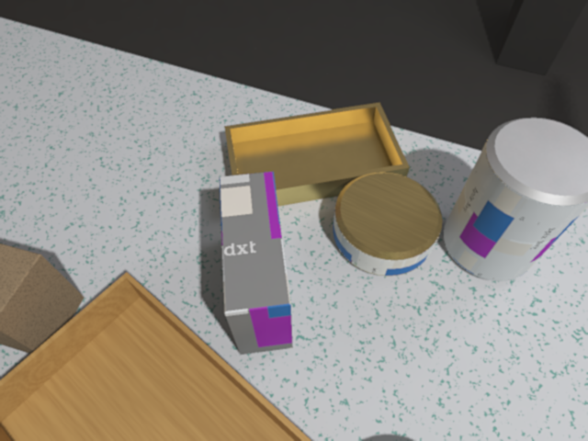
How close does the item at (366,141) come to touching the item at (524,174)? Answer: roughly 5 cm
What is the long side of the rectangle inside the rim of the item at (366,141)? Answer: roughly 14 cm
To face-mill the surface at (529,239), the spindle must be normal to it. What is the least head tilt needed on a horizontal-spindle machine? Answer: roughly 0 deg
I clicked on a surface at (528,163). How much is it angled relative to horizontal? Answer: roughly 0 deg
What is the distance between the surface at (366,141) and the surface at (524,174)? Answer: roughly 18 cm
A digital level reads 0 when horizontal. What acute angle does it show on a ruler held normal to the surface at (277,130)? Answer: roughly 0 deg
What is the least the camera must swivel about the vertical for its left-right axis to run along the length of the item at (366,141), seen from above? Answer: roughly 12 deg
